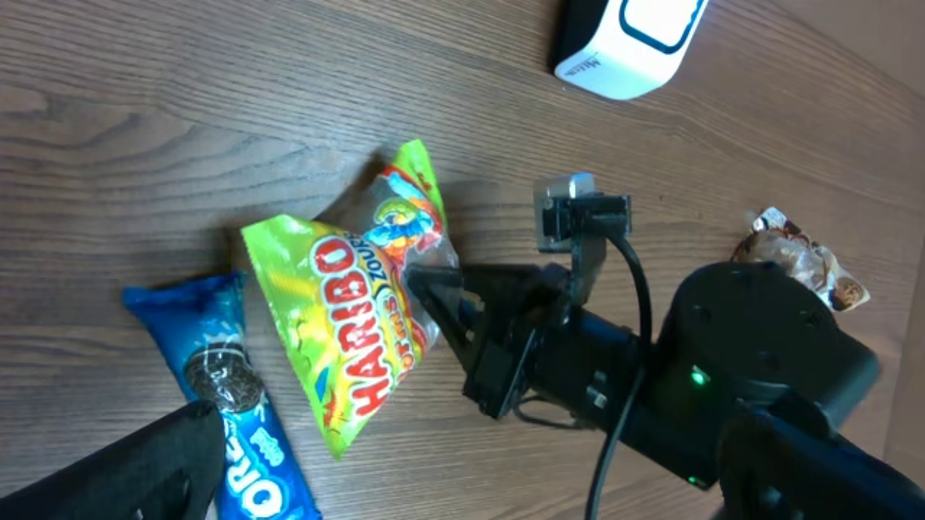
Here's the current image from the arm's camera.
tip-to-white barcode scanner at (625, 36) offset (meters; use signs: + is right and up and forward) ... +0.12, +0.07, +0.31
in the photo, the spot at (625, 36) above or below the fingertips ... above
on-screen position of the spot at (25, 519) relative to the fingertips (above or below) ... below
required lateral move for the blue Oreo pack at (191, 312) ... left
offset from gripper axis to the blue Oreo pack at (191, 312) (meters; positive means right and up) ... -0.15, -0.07
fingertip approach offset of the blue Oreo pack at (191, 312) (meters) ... 0.15
